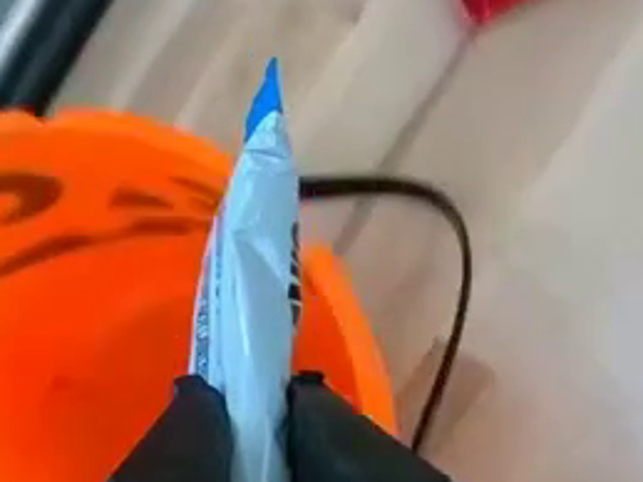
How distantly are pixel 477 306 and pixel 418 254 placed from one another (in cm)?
2.8

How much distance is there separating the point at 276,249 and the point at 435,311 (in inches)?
7.65

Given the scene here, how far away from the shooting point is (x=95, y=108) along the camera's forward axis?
330 mm

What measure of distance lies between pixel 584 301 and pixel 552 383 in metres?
0.03

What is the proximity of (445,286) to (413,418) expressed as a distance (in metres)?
0.05

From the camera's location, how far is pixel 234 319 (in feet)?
0.34

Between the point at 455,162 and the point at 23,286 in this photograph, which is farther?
the point at 455,162

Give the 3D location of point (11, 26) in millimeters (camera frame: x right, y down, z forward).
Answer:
(-131, -91, 326)

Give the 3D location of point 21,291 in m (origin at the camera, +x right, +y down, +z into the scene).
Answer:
(-0.108, 0.018, 0.276)

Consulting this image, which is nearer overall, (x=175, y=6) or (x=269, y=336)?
(x=269, y=336)

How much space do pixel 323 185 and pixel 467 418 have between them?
0.10 m

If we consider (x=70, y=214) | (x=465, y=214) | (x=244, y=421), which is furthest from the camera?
(x=465, y=214)

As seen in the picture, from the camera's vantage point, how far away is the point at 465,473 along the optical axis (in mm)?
289

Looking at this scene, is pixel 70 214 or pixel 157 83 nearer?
pixel 70 214

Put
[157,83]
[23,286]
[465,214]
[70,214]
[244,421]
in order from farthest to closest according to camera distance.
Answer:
[157,83] → [465,214] → [23,286] → [70,214] → [244,421]

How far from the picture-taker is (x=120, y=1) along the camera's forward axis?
334 millimetres

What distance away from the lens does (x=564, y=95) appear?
30.2 centimetres

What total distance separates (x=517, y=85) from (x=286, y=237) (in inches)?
8.38

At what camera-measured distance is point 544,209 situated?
298mm

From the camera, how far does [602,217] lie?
0.29 m

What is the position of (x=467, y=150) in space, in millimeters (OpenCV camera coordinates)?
(51, -32, 304)

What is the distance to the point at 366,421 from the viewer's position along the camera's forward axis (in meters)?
0.09

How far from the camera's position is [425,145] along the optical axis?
307 millimetres
